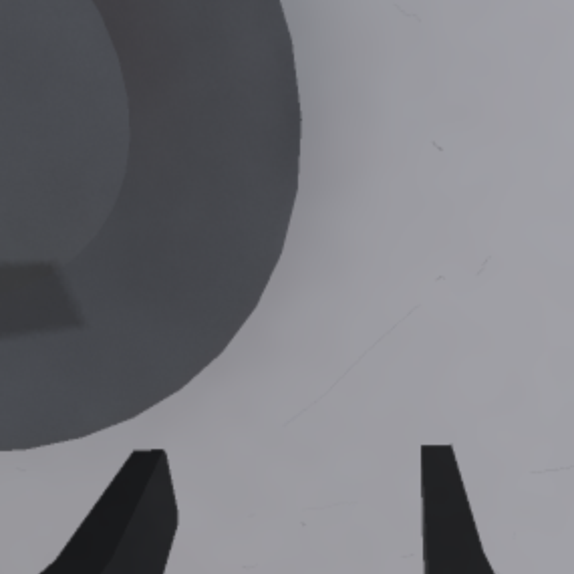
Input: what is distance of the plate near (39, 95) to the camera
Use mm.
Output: About 188mm.
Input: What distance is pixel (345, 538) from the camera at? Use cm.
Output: The depth is 25.5cm.
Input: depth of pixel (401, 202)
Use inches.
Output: 7.7in or so.
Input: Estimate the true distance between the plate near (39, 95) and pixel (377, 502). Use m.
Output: Estimated: 0.152m.
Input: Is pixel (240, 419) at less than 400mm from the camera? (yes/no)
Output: Yes.
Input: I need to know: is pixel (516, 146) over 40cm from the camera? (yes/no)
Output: No.
